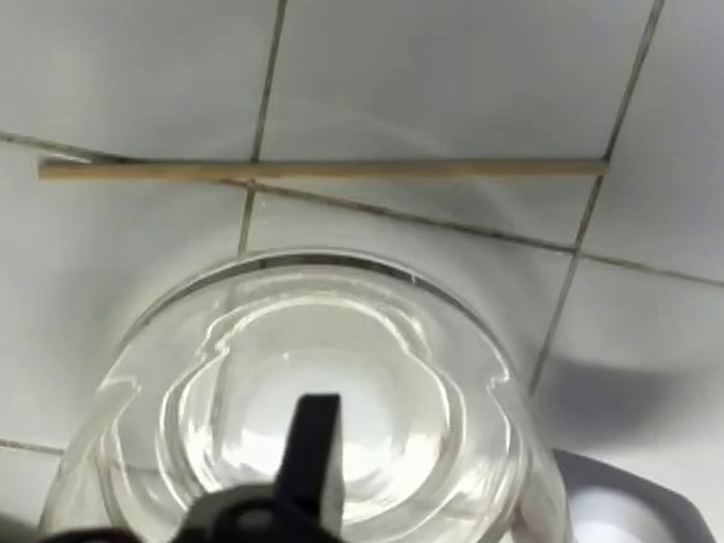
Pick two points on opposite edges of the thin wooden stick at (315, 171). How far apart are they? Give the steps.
Real size ~ 18.0 cm
Edges: (39, 171), (605, 171)
Size in pixels = 605 - 39 = 566 px
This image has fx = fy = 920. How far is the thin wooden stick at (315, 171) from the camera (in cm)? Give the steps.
Distance from the camera = focal length * real size / size in pixels = 920 * 18.0 / 566 = 29.3 cm
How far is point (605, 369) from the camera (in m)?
0.336
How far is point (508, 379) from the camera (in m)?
0.304
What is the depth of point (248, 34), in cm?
27.5
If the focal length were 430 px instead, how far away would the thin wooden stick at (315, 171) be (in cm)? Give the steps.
Distance from the camera = focal length * real size / size in pixels = 430 * 18.0 / 566 = 13.7 cm
